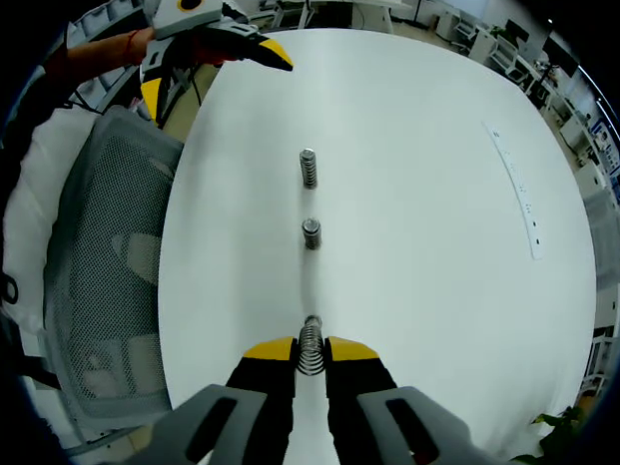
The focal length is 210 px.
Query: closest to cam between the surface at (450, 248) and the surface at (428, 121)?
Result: The surface at (450, 248)
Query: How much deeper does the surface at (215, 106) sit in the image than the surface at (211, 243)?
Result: Roughly 8.4 cm
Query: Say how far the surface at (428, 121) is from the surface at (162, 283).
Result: Roughly 47.4 cm
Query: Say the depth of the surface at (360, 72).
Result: Roughly 32.9 cm
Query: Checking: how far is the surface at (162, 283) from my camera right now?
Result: Roughly 22.0 cm
